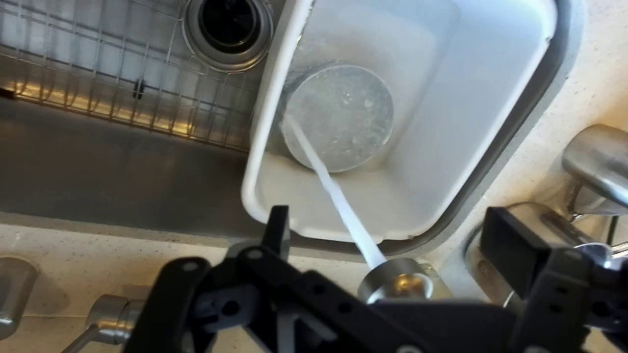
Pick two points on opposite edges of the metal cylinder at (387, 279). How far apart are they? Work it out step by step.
True size: about 4.6 cm
Endpoints: (361, 282), (428, 277)
Size in pixels = sqrt((428 - 361)^2 + (282 - 277)^2) = 67 px
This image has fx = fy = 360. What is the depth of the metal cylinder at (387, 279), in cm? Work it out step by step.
Distance = focal length * true size / size in pixels = 360 * 4.6 / 67 = 24.7 cm
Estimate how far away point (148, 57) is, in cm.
50.3
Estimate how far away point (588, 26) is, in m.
0.394
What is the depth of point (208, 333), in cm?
10.9
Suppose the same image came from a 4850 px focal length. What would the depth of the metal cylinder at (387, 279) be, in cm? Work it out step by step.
Distance = focal length * true size / size in pixels = 4850 * 4.6 / 67 = 333.0 cm
